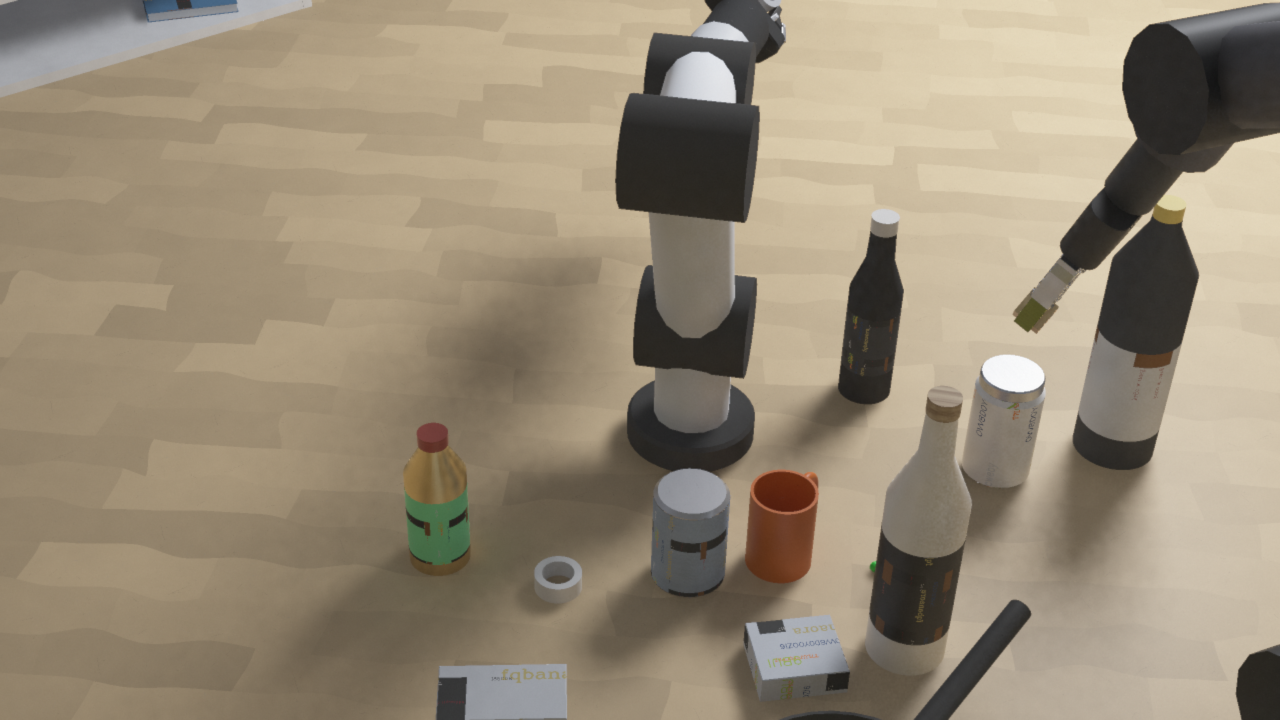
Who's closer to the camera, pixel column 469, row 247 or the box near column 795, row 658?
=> The box near column 795, row 658.
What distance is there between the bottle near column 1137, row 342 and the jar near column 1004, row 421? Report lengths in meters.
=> Roughly 0.16 m.
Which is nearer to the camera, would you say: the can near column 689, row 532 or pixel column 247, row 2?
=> The can near column 689, row 532.
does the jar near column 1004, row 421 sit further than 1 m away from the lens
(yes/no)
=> Yes.
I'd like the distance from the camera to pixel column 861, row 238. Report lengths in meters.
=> Roughly 2.21 m.
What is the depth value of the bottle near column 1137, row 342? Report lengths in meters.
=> Roughly 1.74 m.
